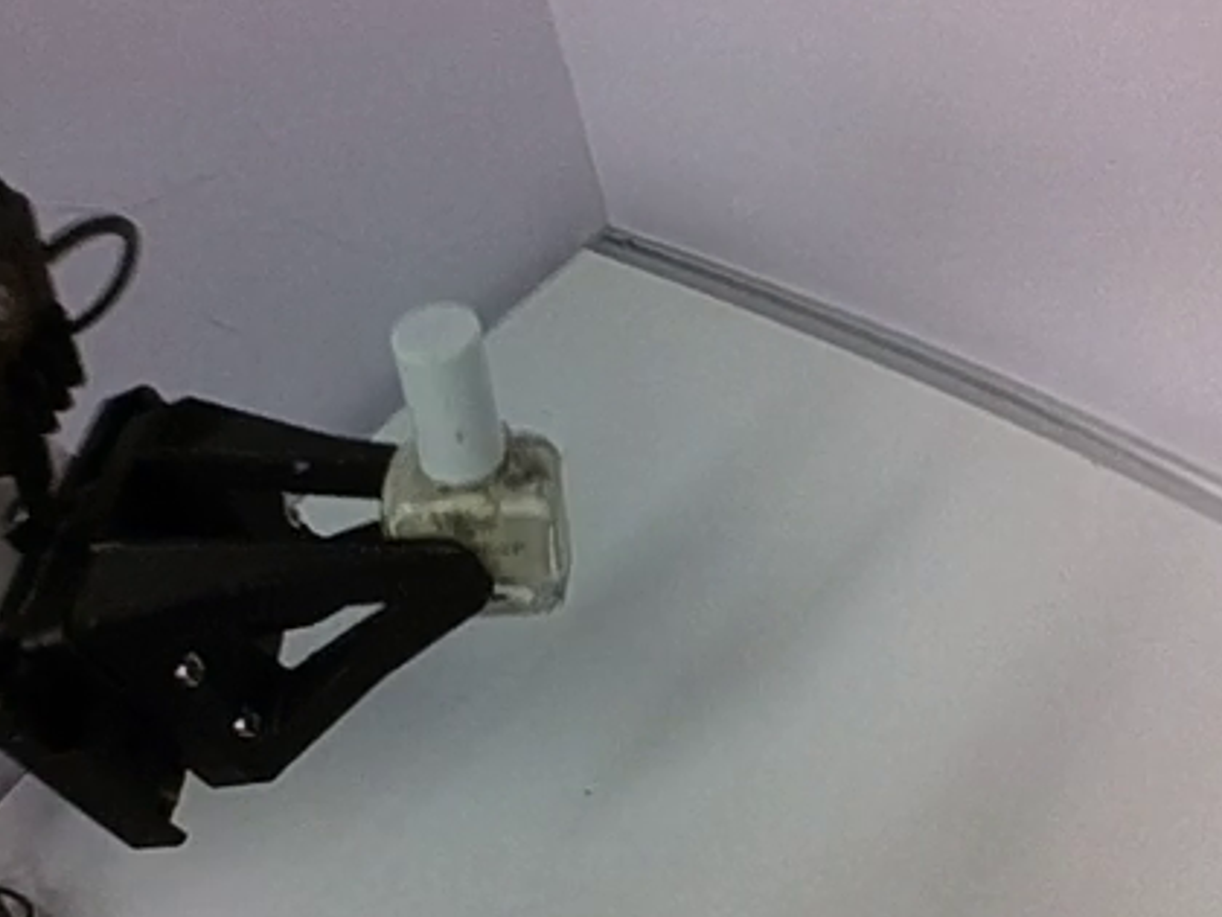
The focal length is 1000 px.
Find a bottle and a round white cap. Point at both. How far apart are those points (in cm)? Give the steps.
Bottle: at (472, 481), depth ≈ 18.3 cm
Round white cap: at (440, 356), depth ≈ 16.4 cm
Gap in the image plane ≈ 2.0 cm
Depth gap = 18.3 - 16.4 = 1.9 cm
Total distance = √(gap in the image plane² + depth gap²) = √(2.0² + 1.9²) = 2.8 cm
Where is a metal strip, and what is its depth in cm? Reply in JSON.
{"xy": [1112, 449], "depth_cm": 60.8}
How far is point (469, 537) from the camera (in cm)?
18.8
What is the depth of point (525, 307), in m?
0.822
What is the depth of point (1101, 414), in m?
0.631
